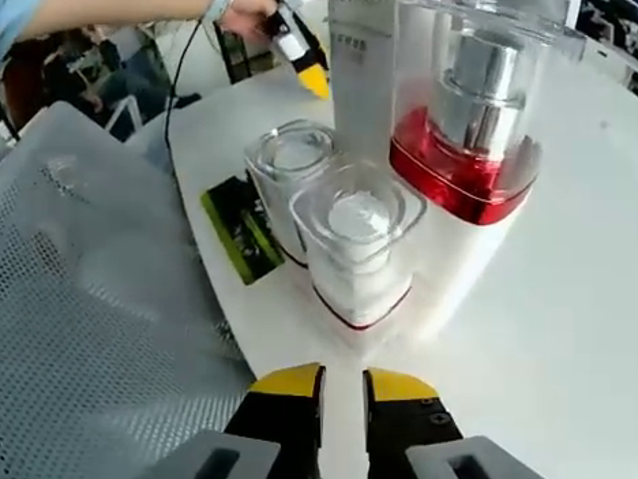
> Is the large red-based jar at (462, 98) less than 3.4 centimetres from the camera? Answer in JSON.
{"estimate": false}
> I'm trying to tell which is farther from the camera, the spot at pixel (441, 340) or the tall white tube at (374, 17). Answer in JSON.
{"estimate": "spot at pixel (441, 340)"}
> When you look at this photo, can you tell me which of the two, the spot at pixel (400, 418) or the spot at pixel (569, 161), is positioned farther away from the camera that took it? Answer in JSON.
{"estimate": "spot at pixel (569, 161)"}
